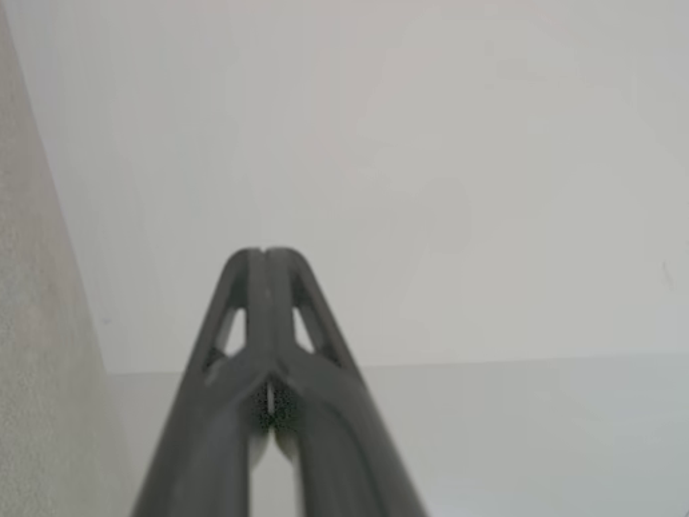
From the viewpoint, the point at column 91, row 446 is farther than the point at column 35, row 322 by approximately 92 millimeters.
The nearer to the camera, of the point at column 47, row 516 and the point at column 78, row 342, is the point at column 47, row 516.
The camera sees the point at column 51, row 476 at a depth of 349 millimeters.
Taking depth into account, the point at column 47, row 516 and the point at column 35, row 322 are 101 millimeters apart.
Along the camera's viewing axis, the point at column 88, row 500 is 416 millimeters out.
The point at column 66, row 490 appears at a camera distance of 375 millimeters.
